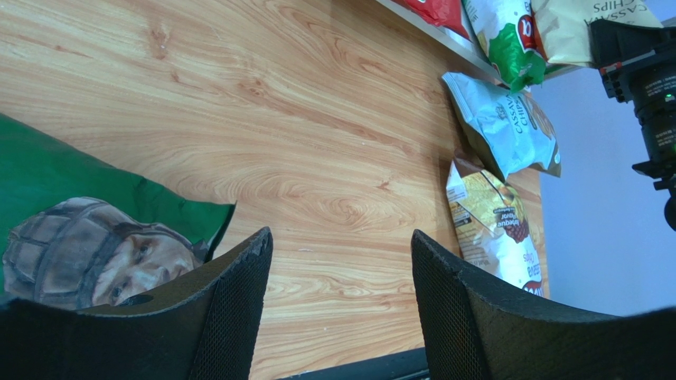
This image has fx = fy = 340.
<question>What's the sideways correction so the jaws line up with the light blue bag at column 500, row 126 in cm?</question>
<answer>23.0 centimeters to the right.</answer>
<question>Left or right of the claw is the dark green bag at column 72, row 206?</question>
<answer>Left.</answer>
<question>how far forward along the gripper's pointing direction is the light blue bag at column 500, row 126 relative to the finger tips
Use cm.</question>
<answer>~31.8 centimeters.</answer>
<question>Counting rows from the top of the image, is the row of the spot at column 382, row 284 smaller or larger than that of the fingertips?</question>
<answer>Larger.</answer>
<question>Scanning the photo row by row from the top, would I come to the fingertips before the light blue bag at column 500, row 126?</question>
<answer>No.</answer>
